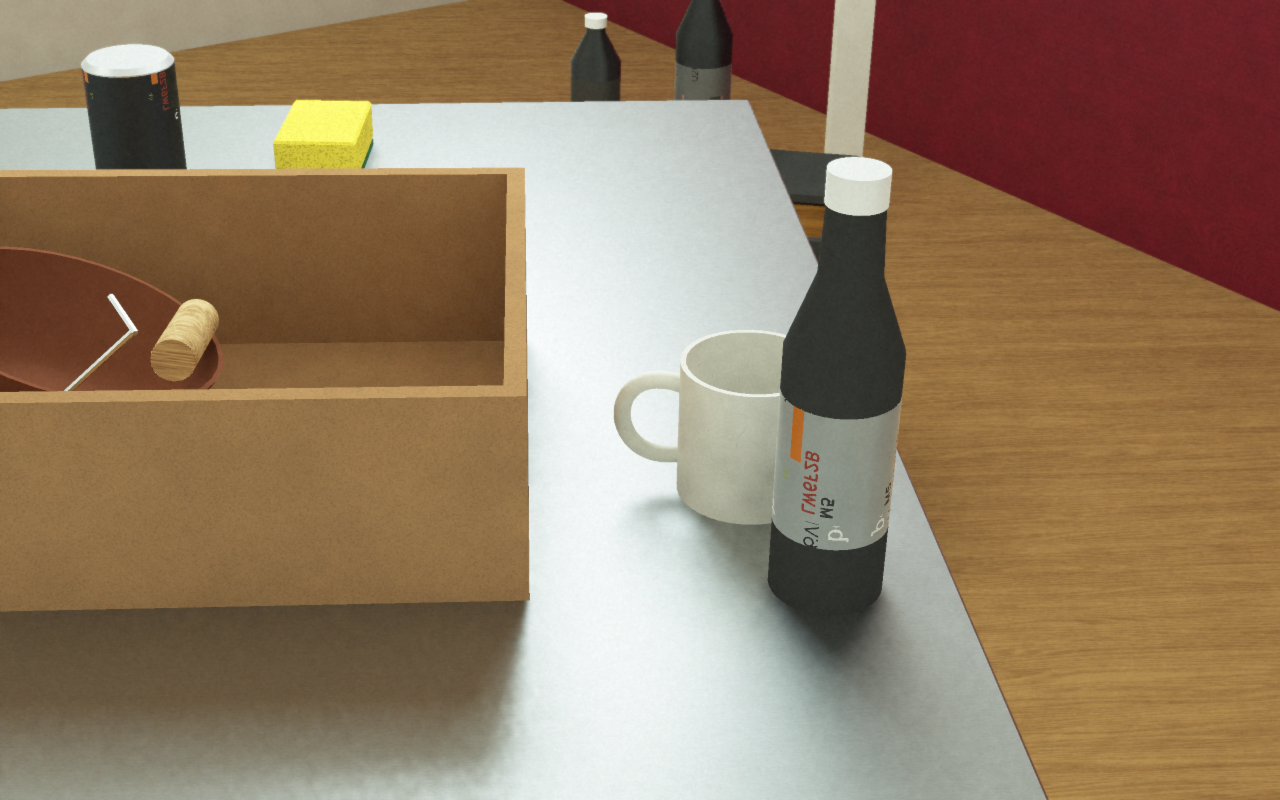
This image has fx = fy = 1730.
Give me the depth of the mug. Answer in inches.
36.7
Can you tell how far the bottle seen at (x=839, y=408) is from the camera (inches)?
32.6
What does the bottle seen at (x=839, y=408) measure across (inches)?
2.3
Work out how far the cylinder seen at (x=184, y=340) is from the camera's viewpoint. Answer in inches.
36.6
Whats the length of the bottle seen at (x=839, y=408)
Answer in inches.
9.3
